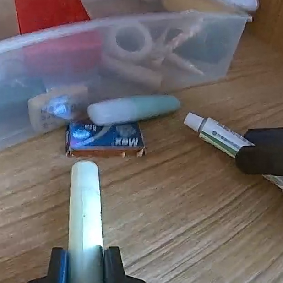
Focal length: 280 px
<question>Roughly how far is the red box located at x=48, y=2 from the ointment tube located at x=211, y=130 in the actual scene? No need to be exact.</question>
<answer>I get 16 cm.</answer>
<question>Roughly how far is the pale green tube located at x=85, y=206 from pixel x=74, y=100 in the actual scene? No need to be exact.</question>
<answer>I get 8 cm.</answer>
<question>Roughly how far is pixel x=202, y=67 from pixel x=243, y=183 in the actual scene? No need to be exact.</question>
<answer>I get 11 cm.</answer>
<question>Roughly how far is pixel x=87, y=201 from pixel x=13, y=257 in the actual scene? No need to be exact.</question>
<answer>I get 5 cm.</answer>
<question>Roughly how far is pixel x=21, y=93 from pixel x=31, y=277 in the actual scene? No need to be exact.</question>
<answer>I get 10 cm.</answer>
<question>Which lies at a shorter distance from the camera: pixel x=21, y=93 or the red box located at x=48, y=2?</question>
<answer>Pixel x=21, y=93, by the look of it.</answer>
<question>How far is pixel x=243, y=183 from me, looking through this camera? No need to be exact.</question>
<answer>It's 18 cm away.</answer>
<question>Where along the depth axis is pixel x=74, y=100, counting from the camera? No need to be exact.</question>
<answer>Approximately 18 cm.</answer>
